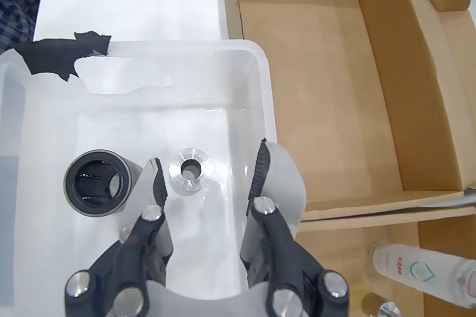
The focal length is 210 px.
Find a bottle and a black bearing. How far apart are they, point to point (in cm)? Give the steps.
Bottle: pixel (429, 273), depth ≈ 16.8 cm
Black bearing: pixel (95, 188), depth ≈ 18.6 cm
Difference in the image plane ≈ 30.6 cm
Depth difference = 18.6 - 16.8 = 1.8 cm
Straight-line distance = √(difference in the image plane² + depth difference²) = √(30.6² + 1.8²) = 30.7 cm
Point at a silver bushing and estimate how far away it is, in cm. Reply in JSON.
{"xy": [191, 175], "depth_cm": 19.2}
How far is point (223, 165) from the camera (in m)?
0.241
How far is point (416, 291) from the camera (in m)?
0.238
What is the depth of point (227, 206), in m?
0.235
